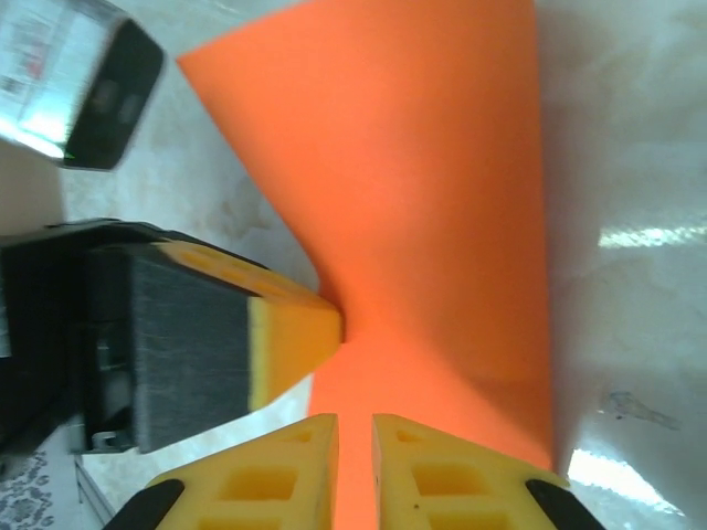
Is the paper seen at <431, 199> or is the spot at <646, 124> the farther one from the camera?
paper seen at <431, 199>
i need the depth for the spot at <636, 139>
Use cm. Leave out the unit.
8.3
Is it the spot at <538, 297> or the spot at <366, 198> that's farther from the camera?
spot at <366, 198>
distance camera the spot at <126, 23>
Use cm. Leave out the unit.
9.7
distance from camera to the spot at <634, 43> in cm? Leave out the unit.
8.2
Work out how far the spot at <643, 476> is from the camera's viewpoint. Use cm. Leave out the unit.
8.8
